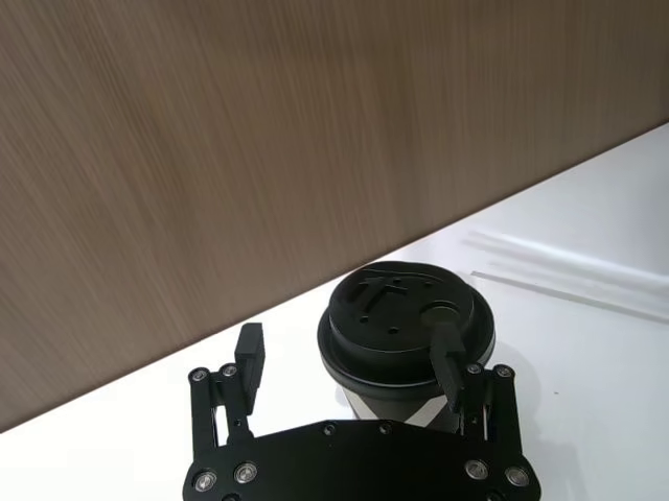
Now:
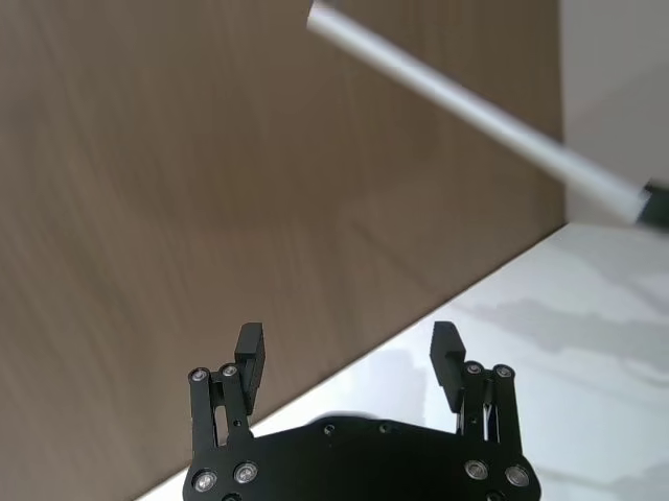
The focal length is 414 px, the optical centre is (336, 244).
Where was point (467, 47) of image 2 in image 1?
out of view
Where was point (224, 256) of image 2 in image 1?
[255, 141]
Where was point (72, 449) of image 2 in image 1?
[101, 334]
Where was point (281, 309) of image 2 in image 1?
[318, 208]
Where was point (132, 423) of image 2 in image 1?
[160, 315]
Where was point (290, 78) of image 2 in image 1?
out of view
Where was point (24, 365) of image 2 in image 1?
[46, 243]
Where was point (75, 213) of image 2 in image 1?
[88, 76]
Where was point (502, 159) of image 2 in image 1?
[587, 50]
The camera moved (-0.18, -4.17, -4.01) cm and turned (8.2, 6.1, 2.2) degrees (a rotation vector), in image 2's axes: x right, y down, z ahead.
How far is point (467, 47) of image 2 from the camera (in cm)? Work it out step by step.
Match in image 1: out of view, so can't triangulate
Depth: about 44.9 cm
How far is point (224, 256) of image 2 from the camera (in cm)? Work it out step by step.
Match in image 1: (255, 141)
Lens distortion: small
Corrected for the turn = (255, 141) rotated by (-8.2, -6.1, -2.2) degrees = (208, 204)
Parallax in y = 204 - 256 = -52 px
Pixels from centre = 204 - 244 = -40 px
Depth = (focal length * move down - pixels from centre * move ahead) / parallax = (414 * (-4.17) - (-40) * (-4.01)) / (-52) = (-1726.38 - 160.4) / (-52) = -1886.78 / (-52) = 36.3 cm
